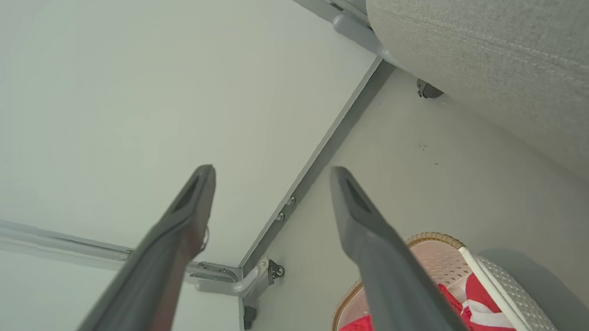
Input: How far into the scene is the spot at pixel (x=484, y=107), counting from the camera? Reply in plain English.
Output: 11.6 in.
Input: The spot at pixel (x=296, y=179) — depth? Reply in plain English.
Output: 37.7 in or so.
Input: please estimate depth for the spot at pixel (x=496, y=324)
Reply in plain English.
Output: The camera is 14.0 in from the spot at pixel (x=496, y=324).
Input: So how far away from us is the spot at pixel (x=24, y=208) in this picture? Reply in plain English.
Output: Roughly 30.8 in from the viewpoint.
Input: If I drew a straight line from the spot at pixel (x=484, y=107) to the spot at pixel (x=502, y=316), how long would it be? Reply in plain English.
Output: They're about 9.5 in apart.
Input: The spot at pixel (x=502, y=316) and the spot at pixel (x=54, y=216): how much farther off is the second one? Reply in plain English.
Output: That's about 18.6 in.
